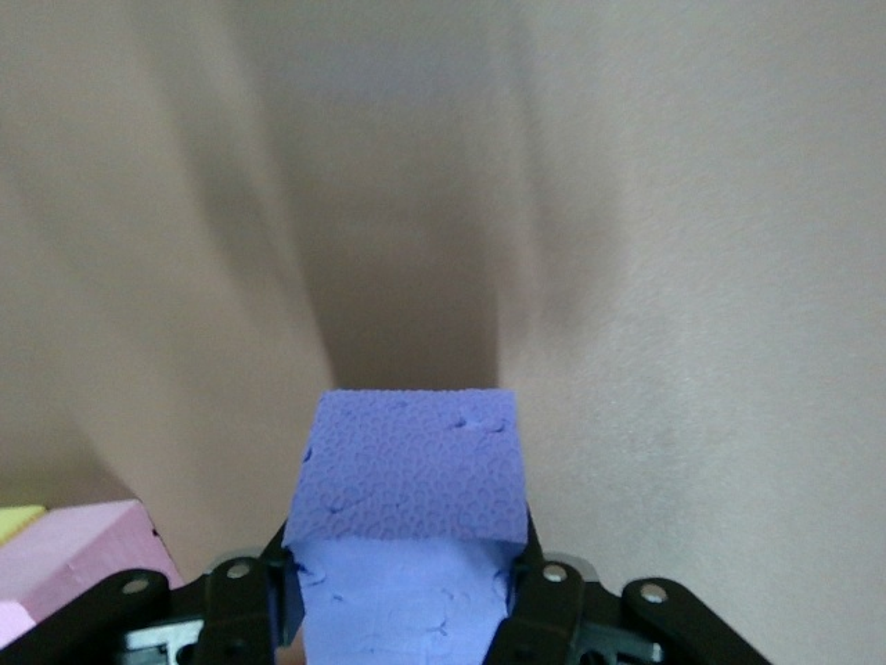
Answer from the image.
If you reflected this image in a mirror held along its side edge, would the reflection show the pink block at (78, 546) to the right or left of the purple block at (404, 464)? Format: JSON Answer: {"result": "right"}
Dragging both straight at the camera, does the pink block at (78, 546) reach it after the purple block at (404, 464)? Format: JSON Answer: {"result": "yes"}
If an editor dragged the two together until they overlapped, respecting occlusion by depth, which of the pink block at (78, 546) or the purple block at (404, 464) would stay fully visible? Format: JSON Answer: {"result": "the purple block"}
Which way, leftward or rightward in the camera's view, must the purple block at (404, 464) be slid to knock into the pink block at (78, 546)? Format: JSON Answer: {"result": "leftward"}
